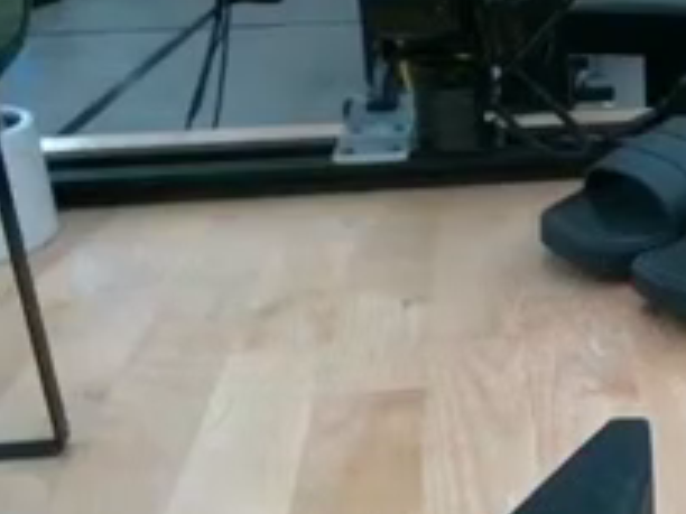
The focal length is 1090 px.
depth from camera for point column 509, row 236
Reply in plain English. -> Along the camera's viewing axis, point column 509, row 236 is 634 mm out.
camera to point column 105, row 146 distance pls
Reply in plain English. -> Point column 105, row 146 sits 823 mm from the camera.
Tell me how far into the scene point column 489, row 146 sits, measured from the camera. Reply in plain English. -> Looking through the camera, point column 489, row 146 is about 747 mm away.
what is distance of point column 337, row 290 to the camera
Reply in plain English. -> The distance from the camera to point column 337, row 290 is 592 mm.
